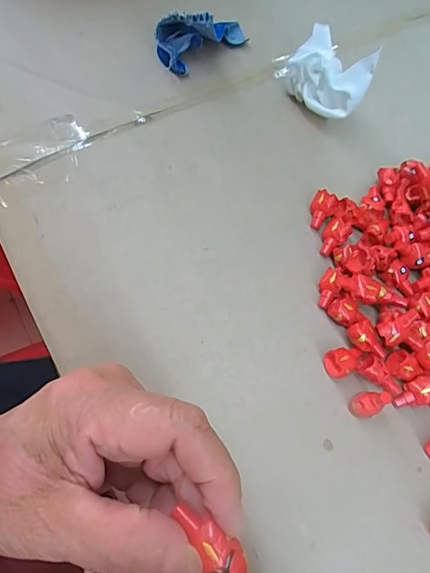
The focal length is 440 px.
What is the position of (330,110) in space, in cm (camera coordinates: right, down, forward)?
(8.3, -12.6, 31.3)

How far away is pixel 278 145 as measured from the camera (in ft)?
1.049

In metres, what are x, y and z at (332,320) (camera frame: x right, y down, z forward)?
(0.074, 0.022, 0.273)

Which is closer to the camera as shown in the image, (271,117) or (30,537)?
(30,537)

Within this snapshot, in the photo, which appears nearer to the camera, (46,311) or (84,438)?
(84,438)

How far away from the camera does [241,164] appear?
310 millimetres

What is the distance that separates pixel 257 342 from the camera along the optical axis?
267mm

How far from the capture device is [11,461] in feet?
0.500

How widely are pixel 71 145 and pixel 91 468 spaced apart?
9.14 inches

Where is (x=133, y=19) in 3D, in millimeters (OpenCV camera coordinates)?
(-71, -232, 383)

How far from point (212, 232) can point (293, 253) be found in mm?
56

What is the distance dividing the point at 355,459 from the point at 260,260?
0.133 meters

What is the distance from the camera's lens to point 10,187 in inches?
11.84

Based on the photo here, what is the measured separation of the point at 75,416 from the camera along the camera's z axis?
15.3 cm

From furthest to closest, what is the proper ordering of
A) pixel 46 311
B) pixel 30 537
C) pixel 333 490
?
pixel 46 311, pixel 333 490, pixel 30 537

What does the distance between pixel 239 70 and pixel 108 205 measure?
161mm

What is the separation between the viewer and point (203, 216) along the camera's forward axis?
29.5cm

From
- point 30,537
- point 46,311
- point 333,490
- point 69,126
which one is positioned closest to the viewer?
point 30,537

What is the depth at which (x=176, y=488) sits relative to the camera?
164 mm

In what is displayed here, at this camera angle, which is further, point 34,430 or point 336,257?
point 336,257

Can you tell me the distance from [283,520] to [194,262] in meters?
0.158

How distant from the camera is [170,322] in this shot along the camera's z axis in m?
0.265

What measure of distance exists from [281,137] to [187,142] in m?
0.069
